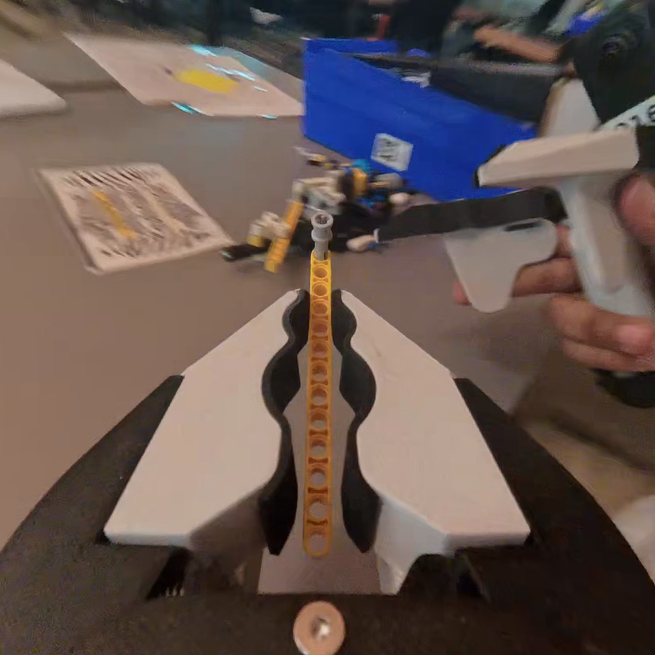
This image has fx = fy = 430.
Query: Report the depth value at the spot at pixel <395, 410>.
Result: 86 mm
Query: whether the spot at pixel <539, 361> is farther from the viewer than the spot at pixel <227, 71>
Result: no
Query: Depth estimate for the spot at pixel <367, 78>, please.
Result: 467 mm
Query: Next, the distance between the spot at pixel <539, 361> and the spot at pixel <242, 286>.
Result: 221 mm
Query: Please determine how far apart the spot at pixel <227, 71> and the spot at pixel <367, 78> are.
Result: 348 mm
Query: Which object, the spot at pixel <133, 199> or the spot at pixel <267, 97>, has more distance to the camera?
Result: the spot at pixel <267, 97>
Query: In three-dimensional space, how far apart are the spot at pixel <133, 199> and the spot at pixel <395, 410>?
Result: 351 mm
